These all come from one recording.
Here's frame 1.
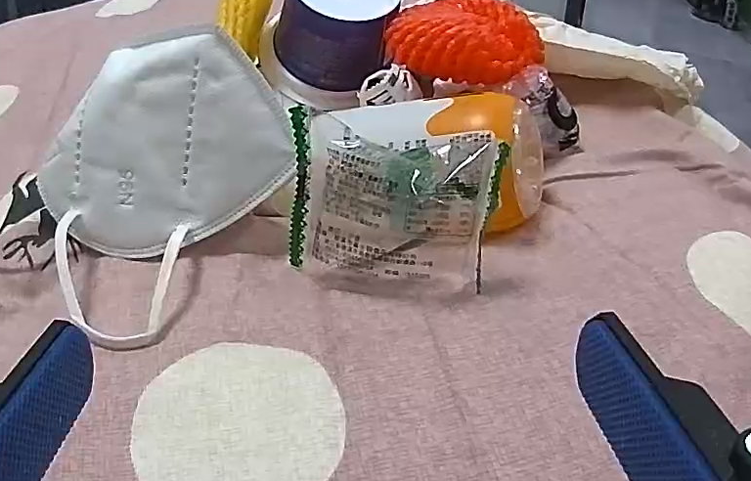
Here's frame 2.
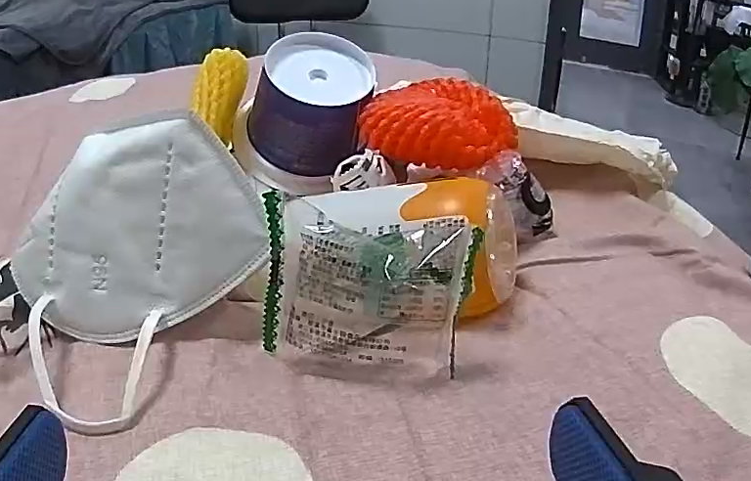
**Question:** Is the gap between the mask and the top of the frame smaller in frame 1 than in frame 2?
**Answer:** Yes

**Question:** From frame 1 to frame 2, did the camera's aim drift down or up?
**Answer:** Up

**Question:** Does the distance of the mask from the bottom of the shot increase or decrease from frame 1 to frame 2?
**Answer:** Decrease

